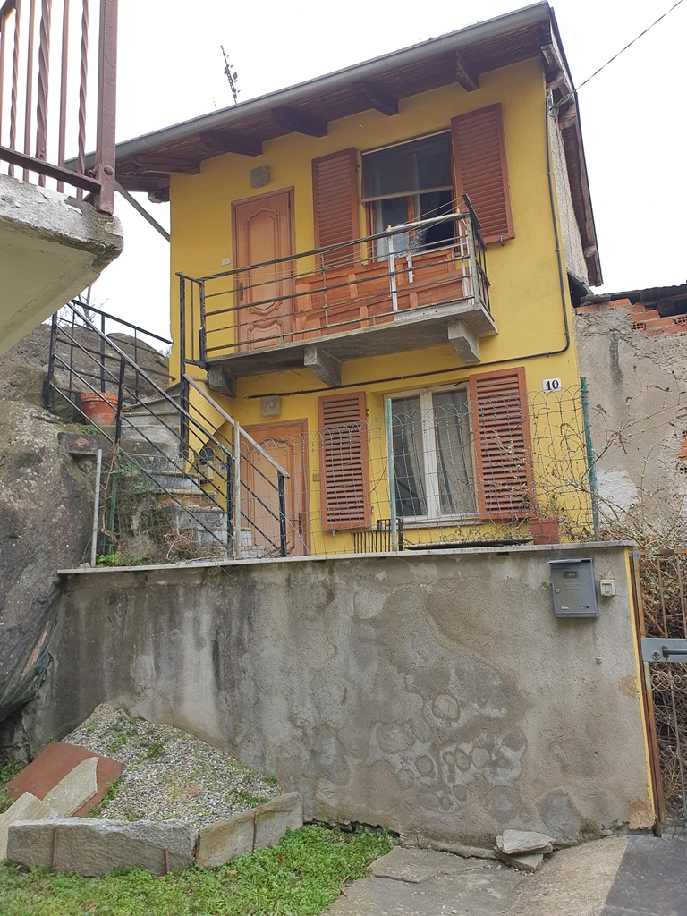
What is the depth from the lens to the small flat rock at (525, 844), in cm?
391.6
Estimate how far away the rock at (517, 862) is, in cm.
393.1
